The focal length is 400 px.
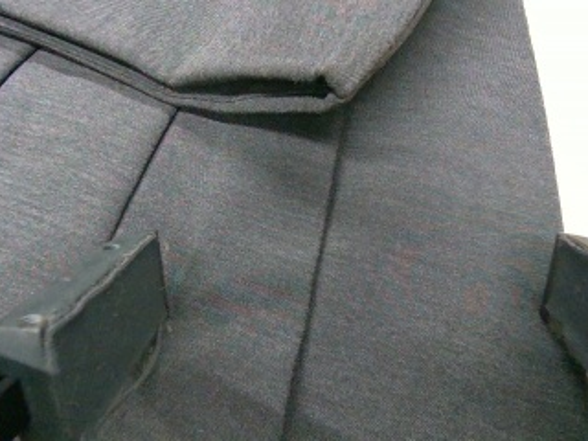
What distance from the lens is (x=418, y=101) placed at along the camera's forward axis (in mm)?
118

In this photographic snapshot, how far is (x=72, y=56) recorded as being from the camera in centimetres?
13.4

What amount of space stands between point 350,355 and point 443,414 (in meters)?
0.022

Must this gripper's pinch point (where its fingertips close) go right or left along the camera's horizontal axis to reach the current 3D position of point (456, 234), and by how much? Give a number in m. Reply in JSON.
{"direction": "right", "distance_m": 0.024}

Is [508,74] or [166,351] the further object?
[508,74]

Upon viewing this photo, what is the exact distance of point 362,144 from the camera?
0.110 m

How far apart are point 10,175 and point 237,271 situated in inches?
2.48

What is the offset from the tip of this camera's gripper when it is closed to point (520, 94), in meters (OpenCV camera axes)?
(0.054, -0.045, 0.006)

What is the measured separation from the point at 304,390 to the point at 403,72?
0.099 m

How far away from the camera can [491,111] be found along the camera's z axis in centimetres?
11.4

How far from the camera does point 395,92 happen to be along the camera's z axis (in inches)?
4.76

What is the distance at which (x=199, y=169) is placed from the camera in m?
0.103

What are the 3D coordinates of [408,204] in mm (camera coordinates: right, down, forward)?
(29, -4, 99)

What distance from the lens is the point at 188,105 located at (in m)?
0.110

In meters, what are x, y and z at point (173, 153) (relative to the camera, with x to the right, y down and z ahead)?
(-0.031, -0.017, 0.106)

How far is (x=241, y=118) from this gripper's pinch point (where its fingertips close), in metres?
0.046

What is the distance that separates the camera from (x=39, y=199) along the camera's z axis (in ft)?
0.324

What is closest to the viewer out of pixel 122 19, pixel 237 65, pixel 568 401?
pixel 568 401

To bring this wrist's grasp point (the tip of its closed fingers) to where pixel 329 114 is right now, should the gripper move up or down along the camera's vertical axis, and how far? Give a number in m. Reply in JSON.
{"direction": "up", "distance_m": 0.036}

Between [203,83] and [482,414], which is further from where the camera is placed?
[203,83]

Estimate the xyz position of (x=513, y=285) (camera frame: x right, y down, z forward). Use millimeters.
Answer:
(50, 15, 88)

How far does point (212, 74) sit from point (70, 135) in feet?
0.132

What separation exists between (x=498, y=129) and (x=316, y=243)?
63 mm

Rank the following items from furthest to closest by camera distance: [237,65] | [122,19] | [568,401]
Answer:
[122,19] > [237,65] > [568,401]

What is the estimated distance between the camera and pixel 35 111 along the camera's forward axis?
126mm

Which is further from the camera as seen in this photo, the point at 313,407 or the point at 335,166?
the point at 335,166
